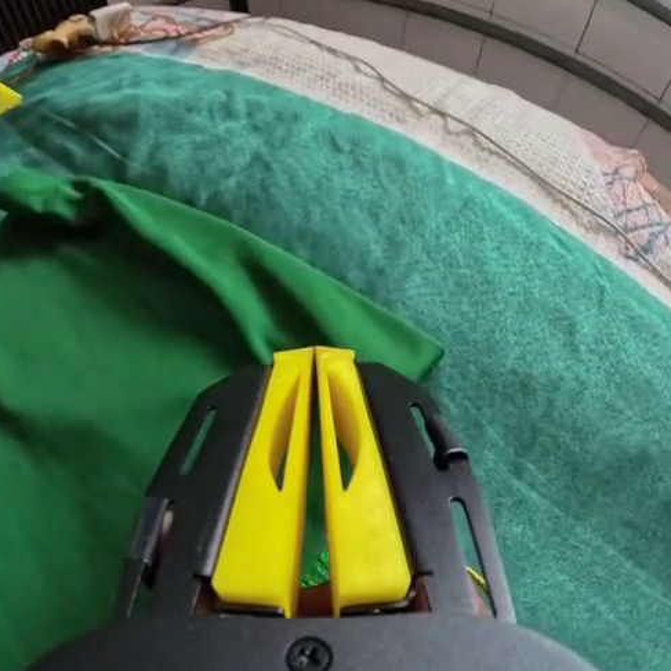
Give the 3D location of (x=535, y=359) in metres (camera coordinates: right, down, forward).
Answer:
(0.126, 0.014, 0.227)

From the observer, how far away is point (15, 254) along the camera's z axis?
0.818 feet

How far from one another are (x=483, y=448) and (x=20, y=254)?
36.9 cm

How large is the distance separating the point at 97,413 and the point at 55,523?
0.234ft

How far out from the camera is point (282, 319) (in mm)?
224

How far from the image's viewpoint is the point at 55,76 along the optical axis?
16.29 inches

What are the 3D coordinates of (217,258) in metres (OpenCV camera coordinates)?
(-0.075, -0.049, 0.237)

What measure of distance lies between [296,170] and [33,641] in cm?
37.1

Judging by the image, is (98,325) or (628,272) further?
(628,272)

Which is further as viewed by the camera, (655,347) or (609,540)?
(655,347)

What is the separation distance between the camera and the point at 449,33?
0.841m

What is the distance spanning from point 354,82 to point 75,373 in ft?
1.377

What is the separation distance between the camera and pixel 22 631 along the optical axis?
0.452ft

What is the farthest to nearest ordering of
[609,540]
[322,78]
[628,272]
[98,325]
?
[322,78]
[628,272]
[98,325]
[609,540]

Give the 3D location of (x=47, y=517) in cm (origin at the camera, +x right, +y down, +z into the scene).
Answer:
(-16.7, 10.4, 17.2)

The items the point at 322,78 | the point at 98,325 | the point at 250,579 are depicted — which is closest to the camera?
the point at 250,579

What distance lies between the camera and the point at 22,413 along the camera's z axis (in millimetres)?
196

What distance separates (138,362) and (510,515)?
23.6cm

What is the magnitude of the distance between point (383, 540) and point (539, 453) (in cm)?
18.2

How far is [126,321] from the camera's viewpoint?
0.229 metres

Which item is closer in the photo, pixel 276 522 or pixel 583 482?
pixel 276 522

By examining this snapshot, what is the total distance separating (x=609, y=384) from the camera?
21.9 cm

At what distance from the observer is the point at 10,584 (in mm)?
149
